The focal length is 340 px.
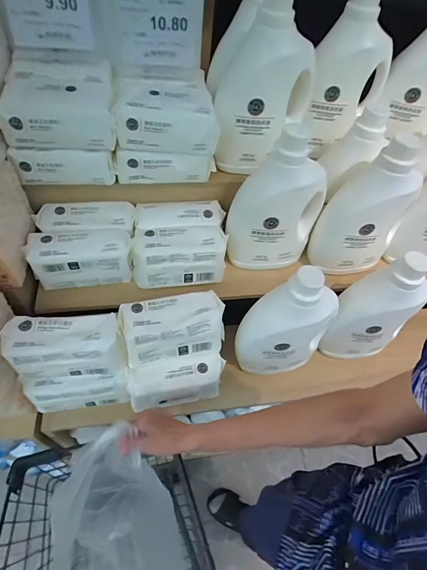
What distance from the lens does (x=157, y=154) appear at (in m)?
0.641

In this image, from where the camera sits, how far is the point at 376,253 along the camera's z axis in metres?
0.765

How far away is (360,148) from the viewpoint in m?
0.691

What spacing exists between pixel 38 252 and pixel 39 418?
1.096 feet

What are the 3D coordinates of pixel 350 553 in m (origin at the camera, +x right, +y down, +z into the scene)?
(0.135, 0.263, 0.330)

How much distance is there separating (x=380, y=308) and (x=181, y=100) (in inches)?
21.28

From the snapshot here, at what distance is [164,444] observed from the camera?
1.598 ft

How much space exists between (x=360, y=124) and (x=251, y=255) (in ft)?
1.100

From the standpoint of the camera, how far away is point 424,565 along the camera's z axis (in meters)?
0.257

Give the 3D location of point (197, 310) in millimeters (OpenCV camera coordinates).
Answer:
(-30, 47, 616)

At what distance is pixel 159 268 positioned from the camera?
68.4 cm

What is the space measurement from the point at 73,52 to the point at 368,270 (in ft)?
2.607

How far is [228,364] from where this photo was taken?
766 mm

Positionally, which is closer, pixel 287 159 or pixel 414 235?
pixel 287 159

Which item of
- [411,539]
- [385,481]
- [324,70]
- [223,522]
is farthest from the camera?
[223,522]

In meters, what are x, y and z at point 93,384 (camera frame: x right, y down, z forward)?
(-0.222, 0.184, 0.624)

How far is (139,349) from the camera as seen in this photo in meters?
0.611

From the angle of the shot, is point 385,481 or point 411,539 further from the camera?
point 385,481

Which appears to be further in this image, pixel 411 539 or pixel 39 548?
pixel 39 548

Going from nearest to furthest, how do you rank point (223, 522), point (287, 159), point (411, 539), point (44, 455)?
point (411, 539) < point (287, 159) < point (44, 455) < point (223, 522)

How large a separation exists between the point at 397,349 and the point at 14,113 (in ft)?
3.139

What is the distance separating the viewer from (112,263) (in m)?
0.669

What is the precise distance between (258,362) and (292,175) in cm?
37.8
